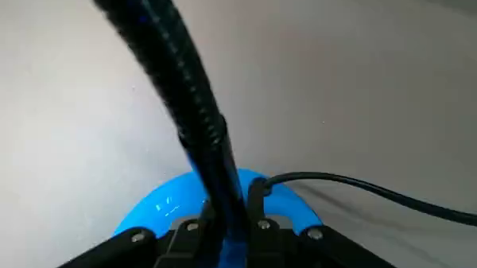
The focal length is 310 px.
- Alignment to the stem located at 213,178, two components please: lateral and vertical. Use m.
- 0.003 metres left / 0.037 metres up
